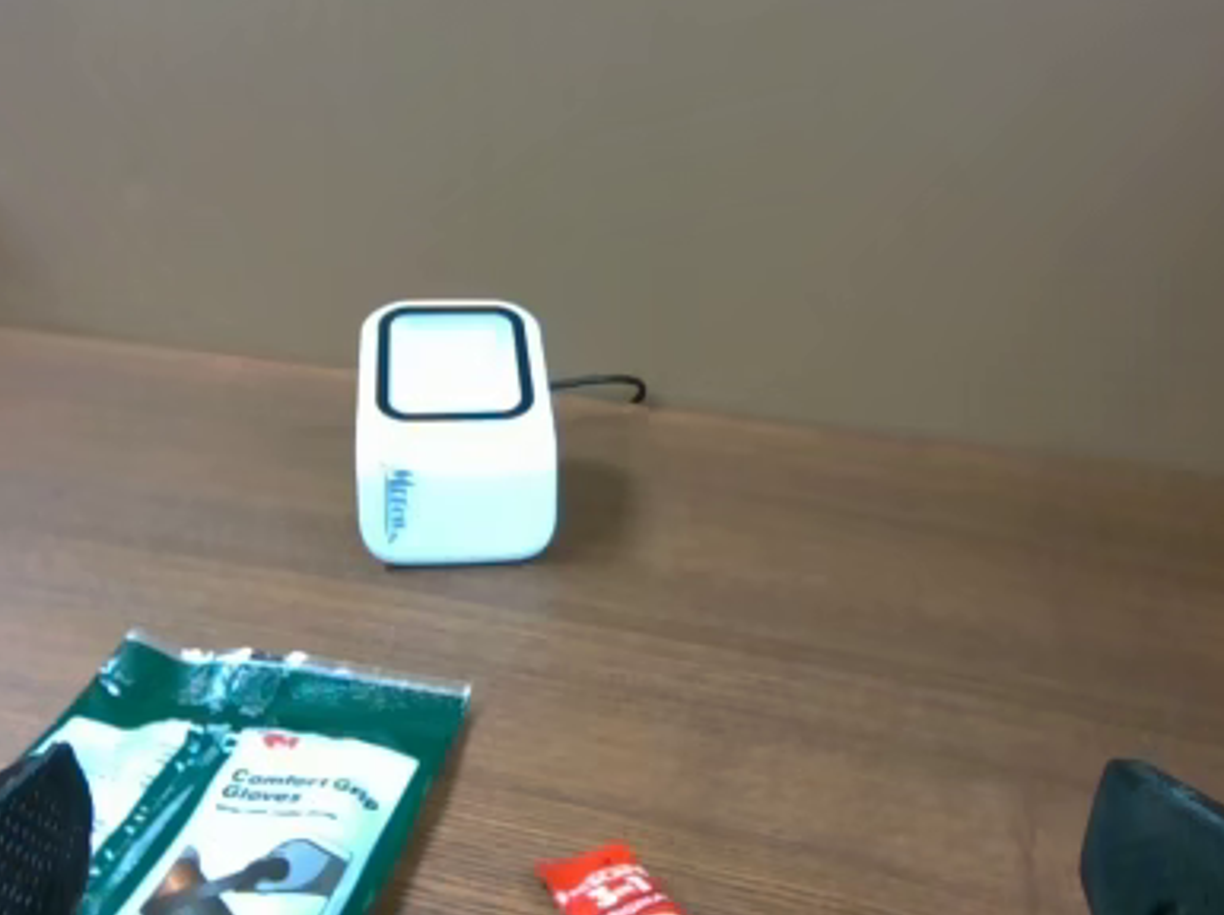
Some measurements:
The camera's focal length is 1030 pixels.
If the box drawn around the white cube barcode scanner is expanded until it covers the packet at x=262, y=754 too, which vertical edge of the box stays where it was, the left or right one?
1: right
2: left
-> 1
A vertical line starts at the photo's centre and slides sideways. To cross the packet at x=262, y=754 before reaching a side edge, which way should it slide, right or left?
1: left
2: right
-> 1
If the image is read out row by row starting from the top, is the white cube barcode scanner reached before the packet at x=262, y=754?
1: no
2: yes
-> 2
